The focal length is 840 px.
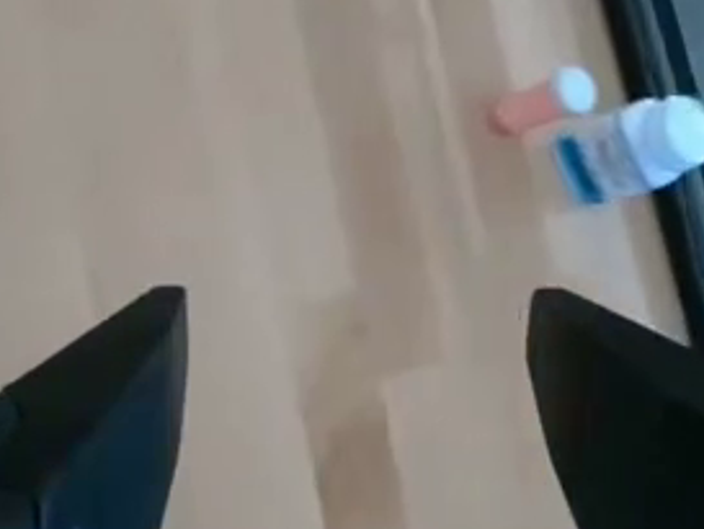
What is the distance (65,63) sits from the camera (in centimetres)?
38.5

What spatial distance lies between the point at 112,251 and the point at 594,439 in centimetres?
32.4

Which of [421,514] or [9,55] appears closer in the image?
[9,55]

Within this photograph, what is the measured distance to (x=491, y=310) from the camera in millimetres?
496

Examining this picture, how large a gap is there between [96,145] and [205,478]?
0.164m

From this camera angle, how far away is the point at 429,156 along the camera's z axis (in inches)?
19.26

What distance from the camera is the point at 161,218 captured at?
1.310 ft

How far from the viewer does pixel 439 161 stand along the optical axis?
49.2 centimetres

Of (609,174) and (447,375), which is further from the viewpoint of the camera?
(609,174)

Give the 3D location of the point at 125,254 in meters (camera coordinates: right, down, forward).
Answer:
(-0.107, -0.005, 0.388)

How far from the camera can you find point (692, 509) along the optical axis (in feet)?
0.253

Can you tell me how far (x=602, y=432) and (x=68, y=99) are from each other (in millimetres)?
346

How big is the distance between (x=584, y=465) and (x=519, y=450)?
40.8 cm

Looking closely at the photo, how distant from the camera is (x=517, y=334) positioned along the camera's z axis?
1.648 feet

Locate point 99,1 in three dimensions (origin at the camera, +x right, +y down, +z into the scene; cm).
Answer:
(-12.5, -13.0, 39.8)

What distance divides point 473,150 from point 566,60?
0.109 metres

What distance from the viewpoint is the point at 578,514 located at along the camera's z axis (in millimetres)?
96

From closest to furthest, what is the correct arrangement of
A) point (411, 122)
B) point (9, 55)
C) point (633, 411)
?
1. point (633, 411)
2. point (9, 55)
3. point (411, 122)

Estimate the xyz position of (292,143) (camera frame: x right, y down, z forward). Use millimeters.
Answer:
(-32, -65, 443)

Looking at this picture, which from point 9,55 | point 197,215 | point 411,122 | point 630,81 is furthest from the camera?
point 630,81

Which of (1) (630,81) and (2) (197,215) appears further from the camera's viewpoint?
(1) (630,81)

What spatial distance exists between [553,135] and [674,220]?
106 mm

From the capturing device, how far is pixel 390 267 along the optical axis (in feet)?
1.523
